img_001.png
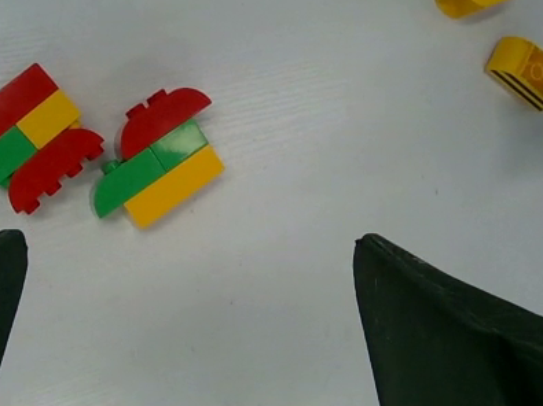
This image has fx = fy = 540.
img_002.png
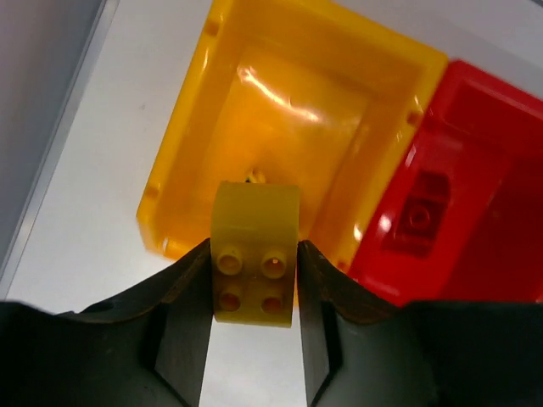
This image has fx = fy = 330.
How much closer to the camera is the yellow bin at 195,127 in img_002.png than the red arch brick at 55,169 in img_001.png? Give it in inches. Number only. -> 4.2
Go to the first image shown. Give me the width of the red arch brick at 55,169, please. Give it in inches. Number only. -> 0.8
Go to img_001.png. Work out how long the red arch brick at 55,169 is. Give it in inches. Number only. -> 2.3
